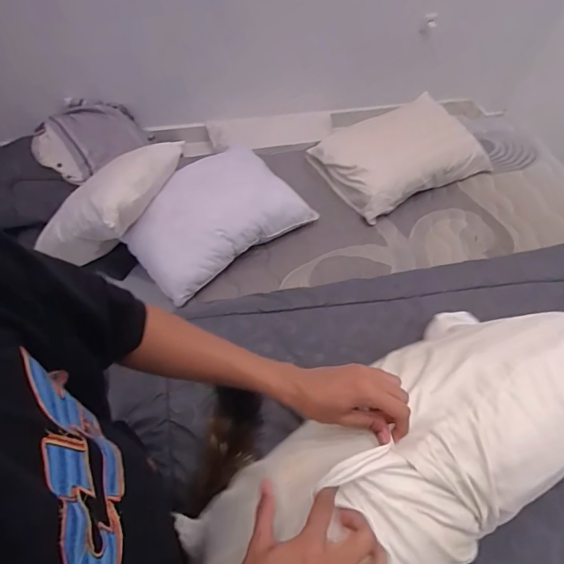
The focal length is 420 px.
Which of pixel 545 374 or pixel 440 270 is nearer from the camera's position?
pixel 545 374

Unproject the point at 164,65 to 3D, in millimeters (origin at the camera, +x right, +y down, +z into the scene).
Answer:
(-406, -752, 1445)

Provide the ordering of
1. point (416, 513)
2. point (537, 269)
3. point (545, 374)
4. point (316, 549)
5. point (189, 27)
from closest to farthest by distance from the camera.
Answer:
point (316, 549) < point (416, 513) < point (545, 374) < point (537, 269) < point (189, 27)

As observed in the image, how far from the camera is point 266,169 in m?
1.502

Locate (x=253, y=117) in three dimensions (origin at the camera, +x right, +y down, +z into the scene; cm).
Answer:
(-13.4, -76.6, 194.5)

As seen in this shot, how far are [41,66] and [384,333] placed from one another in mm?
1373

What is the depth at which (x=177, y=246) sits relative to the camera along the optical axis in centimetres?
125.3

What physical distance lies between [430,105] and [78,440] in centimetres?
186.3

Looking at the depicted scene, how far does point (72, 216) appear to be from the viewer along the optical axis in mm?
1175

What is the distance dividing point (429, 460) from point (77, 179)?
1493 millimetres

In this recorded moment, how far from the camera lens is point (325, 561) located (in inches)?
12.94

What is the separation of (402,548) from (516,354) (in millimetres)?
243

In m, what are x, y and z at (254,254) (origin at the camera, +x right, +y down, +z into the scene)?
(-0.092, -0.092, 1.398)

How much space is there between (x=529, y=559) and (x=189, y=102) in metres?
1.755

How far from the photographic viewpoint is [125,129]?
5.474 ft

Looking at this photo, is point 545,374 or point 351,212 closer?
point 545,374

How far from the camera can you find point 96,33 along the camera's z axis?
1249mm

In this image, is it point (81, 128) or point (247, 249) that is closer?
point (247, 249)

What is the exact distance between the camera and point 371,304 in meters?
0.958

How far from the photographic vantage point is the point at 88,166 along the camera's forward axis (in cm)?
150.8

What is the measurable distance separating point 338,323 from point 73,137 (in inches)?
48.38

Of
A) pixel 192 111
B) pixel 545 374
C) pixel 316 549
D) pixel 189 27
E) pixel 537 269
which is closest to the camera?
pixel 316 549

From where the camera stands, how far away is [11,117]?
1506 mm
